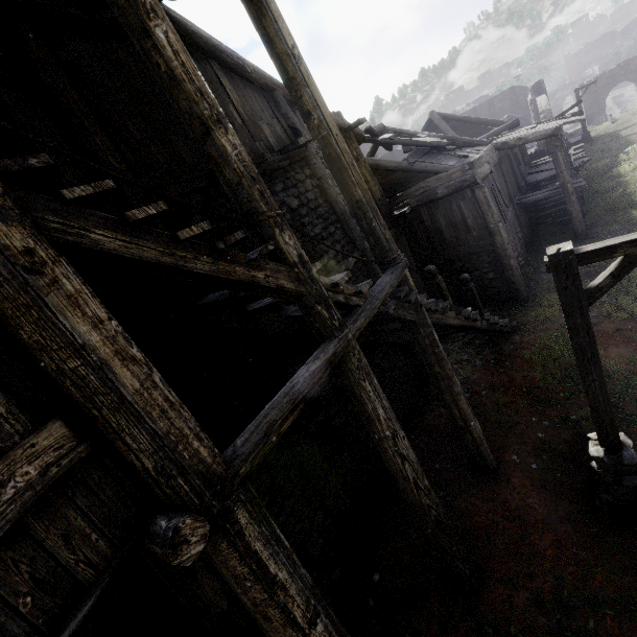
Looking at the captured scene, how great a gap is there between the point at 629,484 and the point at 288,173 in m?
8.58

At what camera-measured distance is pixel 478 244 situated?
41.3ft

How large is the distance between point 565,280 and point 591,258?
14.7 inches

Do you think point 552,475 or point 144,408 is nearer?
point 144,408

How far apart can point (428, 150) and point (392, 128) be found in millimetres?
3798

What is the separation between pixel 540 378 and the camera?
9053mm

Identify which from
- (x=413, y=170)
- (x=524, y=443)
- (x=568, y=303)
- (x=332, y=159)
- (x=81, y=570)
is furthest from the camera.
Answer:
(x=413, y=170)

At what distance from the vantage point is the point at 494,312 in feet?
41.3

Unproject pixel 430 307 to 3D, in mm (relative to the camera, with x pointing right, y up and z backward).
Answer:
(2143, 213, -6360)

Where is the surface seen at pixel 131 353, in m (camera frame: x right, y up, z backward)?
(-1.35, -0.25, -2.42)

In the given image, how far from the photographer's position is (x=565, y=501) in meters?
6.19

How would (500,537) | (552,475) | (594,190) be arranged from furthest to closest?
(594,190) → (552,475) → (500,537)

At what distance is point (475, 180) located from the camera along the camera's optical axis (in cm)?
1168

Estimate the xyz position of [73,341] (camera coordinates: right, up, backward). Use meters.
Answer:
(-1.58, -0.15, -2.16)

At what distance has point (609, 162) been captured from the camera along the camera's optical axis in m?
21.9

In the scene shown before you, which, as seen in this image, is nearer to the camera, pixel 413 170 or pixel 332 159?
pixel 332 159

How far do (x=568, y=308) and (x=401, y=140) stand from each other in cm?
1089

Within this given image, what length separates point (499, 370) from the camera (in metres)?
9.97

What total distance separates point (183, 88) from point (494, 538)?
833 cm

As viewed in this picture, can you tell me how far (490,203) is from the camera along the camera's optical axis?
11.8 meters

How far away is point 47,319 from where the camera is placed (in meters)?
2.10

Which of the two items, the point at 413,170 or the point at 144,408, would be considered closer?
the point at 144,408

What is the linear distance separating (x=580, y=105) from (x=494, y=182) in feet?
77.5
